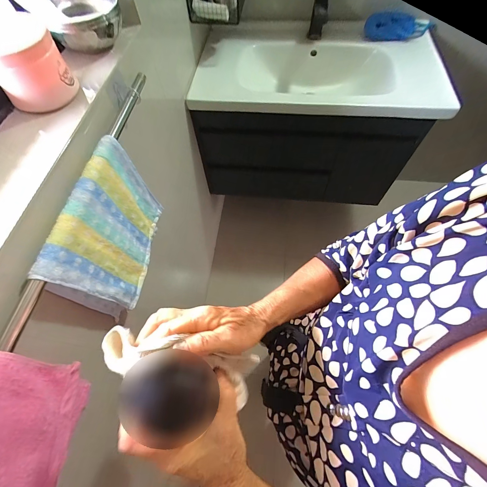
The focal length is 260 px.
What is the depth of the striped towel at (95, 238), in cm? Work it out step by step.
Edge pixels: (124, 149), (50, 292)
Actual size ≈ 28.3 cm
Apparent size = √((124 - 50)² + (292 - 149)²) = 161 px
Depth = focal length × actual size / apparent size = 260 × 28.3 / 161 = 45.7 cm
